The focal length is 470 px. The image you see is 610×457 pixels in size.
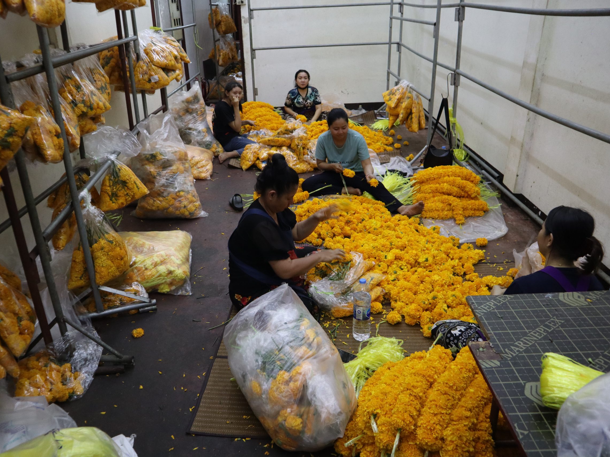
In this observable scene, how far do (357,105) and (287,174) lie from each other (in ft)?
22.9

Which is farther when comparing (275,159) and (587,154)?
(587,154)

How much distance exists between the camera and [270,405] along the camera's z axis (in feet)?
6.95

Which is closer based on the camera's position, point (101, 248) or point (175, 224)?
point (101, 248)

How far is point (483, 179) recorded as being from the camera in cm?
529

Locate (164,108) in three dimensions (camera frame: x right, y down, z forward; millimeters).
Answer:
(-1666, -1422, 5507)

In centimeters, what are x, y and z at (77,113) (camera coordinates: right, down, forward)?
(-144, -73, 292)

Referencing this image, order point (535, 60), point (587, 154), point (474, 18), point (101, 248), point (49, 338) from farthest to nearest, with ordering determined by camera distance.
point (474, 18) → point (535, 60) → point (587, 154) → point (101, 248) → point (49, 338)

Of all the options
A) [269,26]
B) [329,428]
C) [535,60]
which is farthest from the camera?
[269,26]

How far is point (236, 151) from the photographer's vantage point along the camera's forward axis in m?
6.42

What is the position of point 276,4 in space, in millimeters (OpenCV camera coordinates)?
(-523, -4053, 8441)

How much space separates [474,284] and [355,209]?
1374 millimetres

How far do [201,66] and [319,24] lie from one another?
351 centimetres

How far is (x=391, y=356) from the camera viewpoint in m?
2.56

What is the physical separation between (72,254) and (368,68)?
7.40 metres

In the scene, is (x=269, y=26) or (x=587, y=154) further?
(x=269, y=26)

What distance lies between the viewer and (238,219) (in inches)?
188

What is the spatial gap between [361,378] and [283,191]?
3.70 feet

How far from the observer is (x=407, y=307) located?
3.11 m

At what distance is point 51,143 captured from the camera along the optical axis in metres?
2.35

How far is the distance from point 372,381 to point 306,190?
298 cm

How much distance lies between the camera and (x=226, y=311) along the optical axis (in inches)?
131

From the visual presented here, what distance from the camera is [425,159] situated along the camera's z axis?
5.54 m
